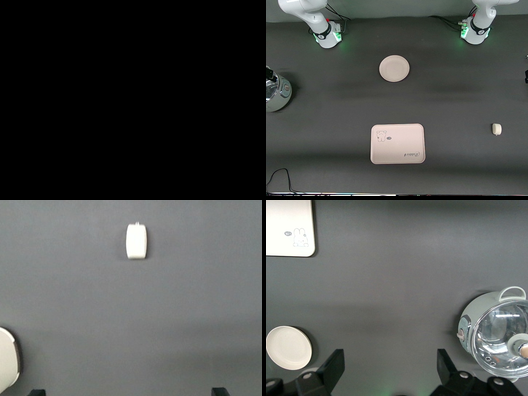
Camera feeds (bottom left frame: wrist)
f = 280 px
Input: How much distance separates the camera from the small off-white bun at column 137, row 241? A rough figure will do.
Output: Looks like 53 cm.
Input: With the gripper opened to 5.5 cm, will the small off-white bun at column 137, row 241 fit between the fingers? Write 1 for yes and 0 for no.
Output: 1
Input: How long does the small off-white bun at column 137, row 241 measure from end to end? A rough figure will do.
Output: Around 7 cm, longest side.
